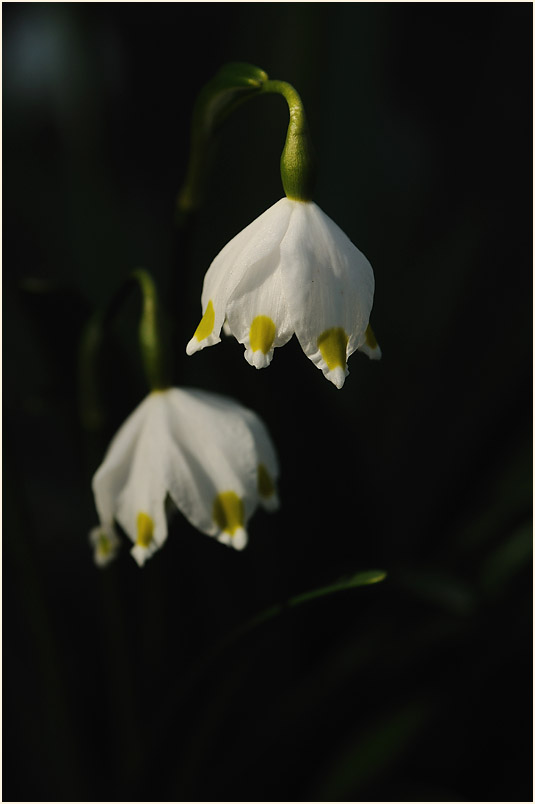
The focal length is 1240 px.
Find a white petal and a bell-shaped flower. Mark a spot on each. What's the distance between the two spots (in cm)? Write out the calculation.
White petal: at (325, 289), depth ≈ 15.4 cm
Bell-shaped flower: at (290, 290), depth ≈ 15.2 cm
Difference across the image ≈ 0.4 cm
Depth difference = 15.4 − 15.2 = 0.2 cm
Total distance = √(difference across the image² + depth difference²) = √(0.4² + 0.2²) = 0.4 cm
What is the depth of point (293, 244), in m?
0.154
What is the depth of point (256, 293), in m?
0.155
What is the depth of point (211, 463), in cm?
17.5
